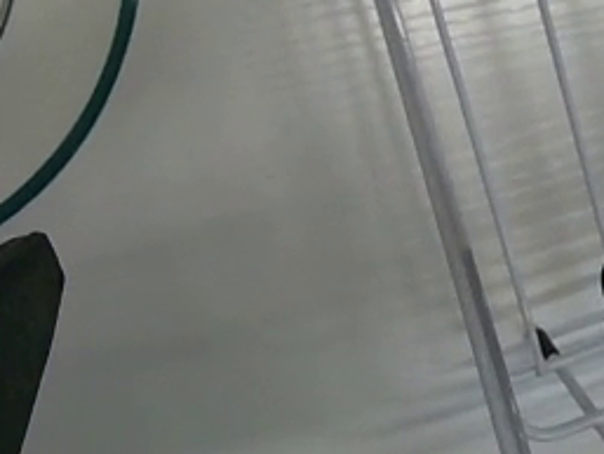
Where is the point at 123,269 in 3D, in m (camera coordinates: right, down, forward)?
(-0.051, 0.012, 0.274)

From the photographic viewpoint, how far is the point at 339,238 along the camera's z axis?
0.909 ft

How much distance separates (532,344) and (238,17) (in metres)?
0.134

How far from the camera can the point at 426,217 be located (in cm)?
27.8

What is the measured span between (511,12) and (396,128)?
0.161ft

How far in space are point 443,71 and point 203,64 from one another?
0.232 feet

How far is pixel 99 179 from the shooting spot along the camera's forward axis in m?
0.269

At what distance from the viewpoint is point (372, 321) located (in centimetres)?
28.2

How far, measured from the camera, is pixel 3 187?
268mm

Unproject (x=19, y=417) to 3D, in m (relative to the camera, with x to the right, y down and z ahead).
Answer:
(-0.041, 0.027, 0.140)

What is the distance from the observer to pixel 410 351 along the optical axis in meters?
0.284

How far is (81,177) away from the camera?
0.269 m

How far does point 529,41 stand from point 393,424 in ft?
0.407

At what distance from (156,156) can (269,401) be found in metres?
0.081

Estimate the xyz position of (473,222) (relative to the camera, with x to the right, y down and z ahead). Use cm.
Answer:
(5.3, -0.2, 27.9)

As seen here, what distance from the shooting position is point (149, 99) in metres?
0.266

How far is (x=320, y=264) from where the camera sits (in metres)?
0.278

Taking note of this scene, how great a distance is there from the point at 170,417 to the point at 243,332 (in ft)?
0.109
